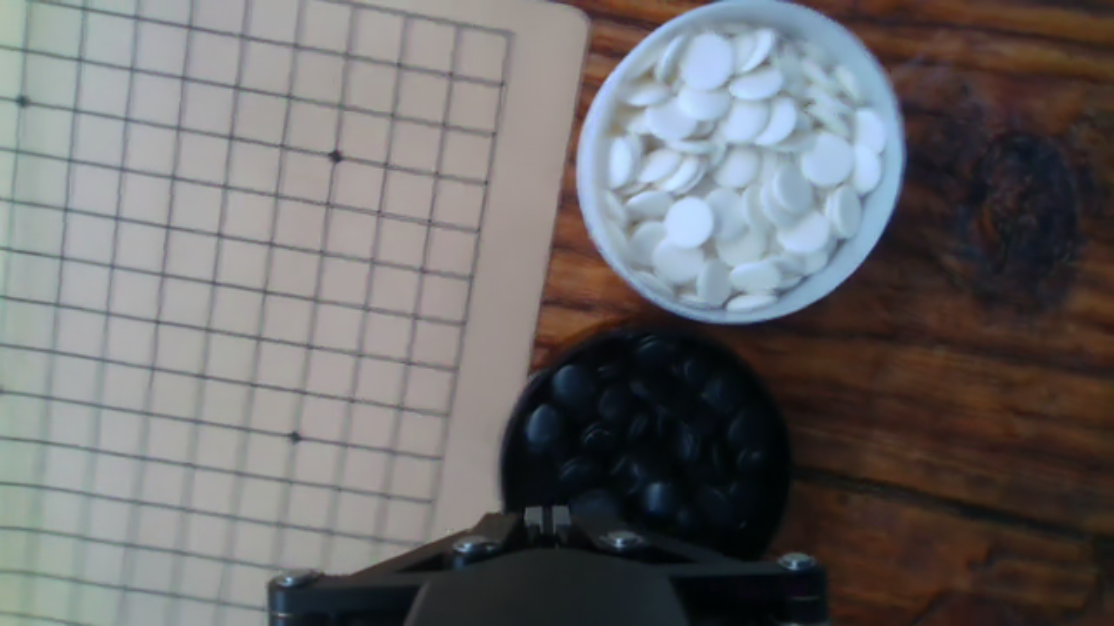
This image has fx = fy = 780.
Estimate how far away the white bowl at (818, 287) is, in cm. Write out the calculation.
Actual size: about 13.2 cm
Edge pixels: (624, 279), (860, 43)
Apparent size = sqrt((860 - 624)^2 + (279 - 43)^2) = 334 px
Depth = focal length * actual size / apparent size = 780 * 13.2 / 334 = 30.8 cm
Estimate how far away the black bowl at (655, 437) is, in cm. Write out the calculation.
Actual size: about 12.1 cm
Edge pixels: (517, 405), (790, 461)
Apparent size = sqrt((790 - 517)^2 + (461 - 405)^2) = 279 px
Depth = focal length * actual size / apparent size = 780 * 12.1 / 279 = 33.8 cm
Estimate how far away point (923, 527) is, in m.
0.395
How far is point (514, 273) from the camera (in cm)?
37.1
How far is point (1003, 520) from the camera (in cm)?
39.5
